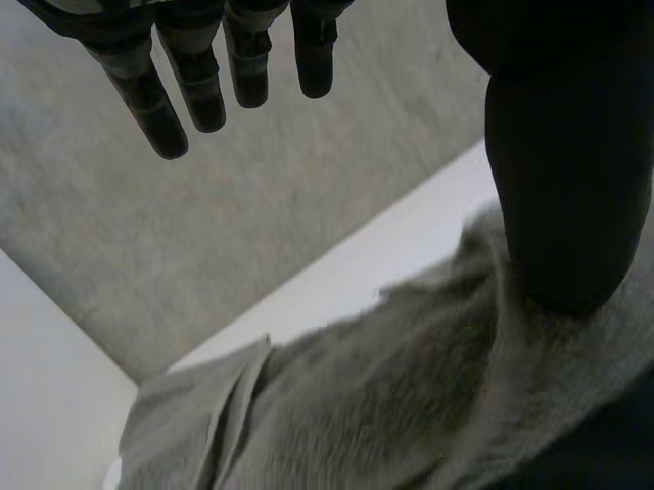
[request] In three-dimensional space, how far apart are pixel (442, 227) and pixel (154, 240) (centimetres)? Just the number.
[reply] 39.7
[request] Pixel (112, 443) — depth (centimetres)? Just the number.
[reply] 46.5
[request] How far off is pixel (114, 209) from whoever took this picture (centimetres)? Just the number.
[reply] 55.3
